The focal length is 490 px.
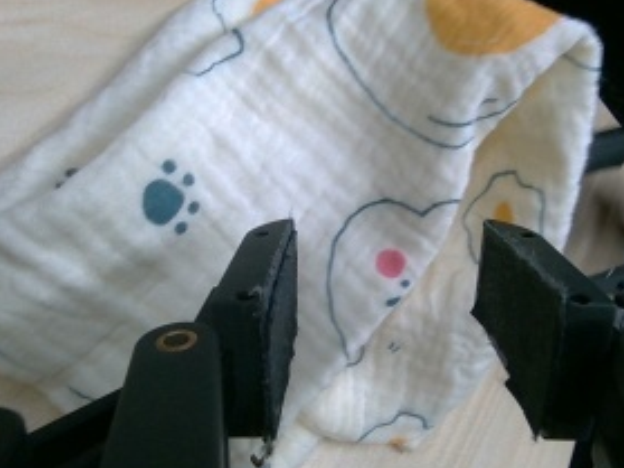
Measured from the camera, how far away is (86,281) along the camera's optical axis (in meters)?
0.131

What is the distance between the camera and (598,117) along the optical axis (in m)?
0.328

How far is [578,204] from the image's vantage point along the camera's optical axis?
0.277 meters

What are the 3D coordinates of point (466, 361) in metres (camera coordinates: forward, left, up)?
(0.154, -0.050, -0.041)

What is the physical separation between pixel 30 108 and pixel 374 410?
138 millimetres

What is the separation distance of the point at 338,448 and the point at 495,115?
111 mm

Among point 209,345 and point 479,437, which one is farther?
point 479,437

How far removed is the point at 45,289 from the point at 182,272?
0.116 feet

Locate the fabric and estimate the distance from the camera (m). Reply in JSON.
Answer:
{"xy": [320, 162], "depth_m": 0.137}

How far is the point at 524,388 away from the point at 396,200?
0.212 ft

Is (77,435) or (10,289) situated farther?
(10,289)

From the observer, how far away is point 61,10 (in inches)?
6.27

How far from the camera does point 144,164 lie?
13.4 cm

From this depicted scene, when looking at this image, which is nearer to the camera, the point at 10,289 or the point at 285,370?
the point at 285,370

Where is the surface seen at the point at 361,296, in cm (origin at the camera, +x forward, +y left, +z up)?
(13.8, -1.4, -1.8)

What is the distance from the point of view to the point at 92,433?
0.065m

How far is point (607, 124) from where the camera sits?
13.06 inches

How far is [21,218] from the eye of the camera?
126mm
